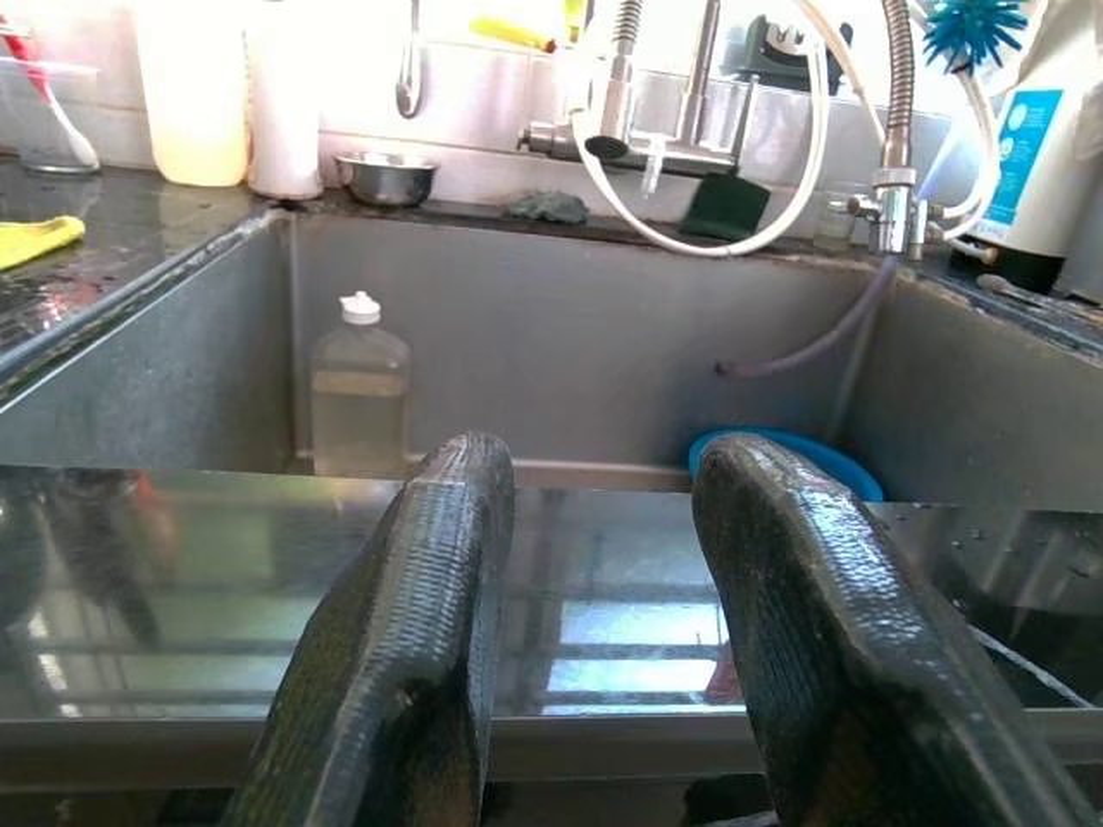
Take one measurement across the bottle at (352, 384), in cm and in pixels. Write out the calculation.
True size ≈ 7.3 cm
Edge pixels: (312, 384), (407, 384)
Size in pixels = 407 - 312 = 95 px
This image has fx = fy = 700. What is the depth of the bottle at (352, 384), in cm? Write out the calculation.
Distance from the camera = focal length · true size / size in pixels = 700 · 7.3 / 95 = 53.8 cm
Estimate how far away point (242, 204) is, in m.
0.497
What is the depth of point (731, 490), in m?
0.089
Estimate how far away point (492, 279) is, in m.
0.573
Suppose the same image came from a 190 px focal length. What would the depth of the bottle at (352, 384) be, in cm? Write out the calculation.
Distance from the camera = focal length · true size / size in pixels = 190 · 7.3 / 95 = 14.6 cm
